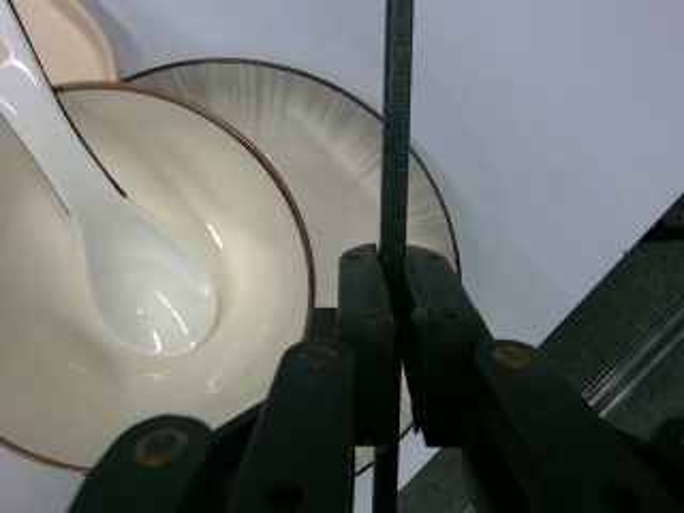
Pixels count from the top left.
Check which of pixel <131, 97> and pixel <122, 249> is farther from the camera. Tell me briefly.
Pixel <122, 249> lies farther out.

how far away is pixel <122, 249> from pixel <225, 159>
In centimeters, please. Tell me briefly.
About 5.1 centimeters.

I'd like the distance from the camera to pixel <225, 159>. In centimeters, please. Tell me briefly.
Close to 15.0 centimeters.

How far from the camera would you say pixel <648, 319> is? In centimeters, please. Tell me briefly.
Around 87.1 centimeters.

Which has more distance from the camera: pixel <452, 366> or pixel <52, 90>? Tell me briefly.
pixel <52, 90>

Length of the straight line joining pixel <653, 71> and pixel <648, 319>? In centimeters, please. Tell me briefly.
Somewhere around 80.4 centimeters.

Kindly provide the distance between pixel <52, 90> and pixel <131, 97>. In centimeters, please. Tell me briefly.
It comes to 1.9 centimeters.

Give me the range from the camera to pixel <653, 71>. In centimeters, please. Tell me briefly.
Approximately 22.6 centimeters.

